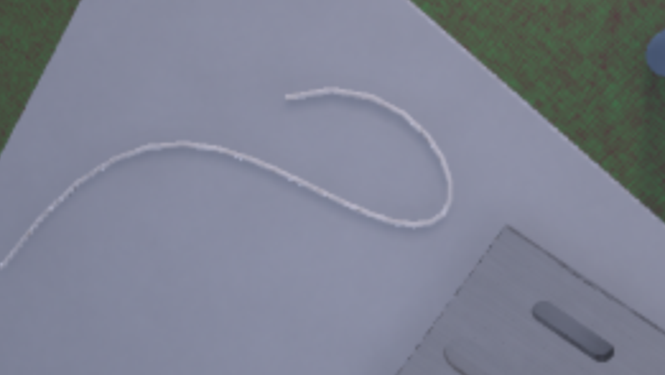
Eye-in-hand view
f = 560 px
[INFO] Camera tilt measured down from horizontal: 68°
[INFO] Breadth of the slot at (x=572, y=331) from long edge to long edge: 16 mm
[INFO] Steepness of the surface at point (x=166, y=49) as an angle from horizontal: 0°
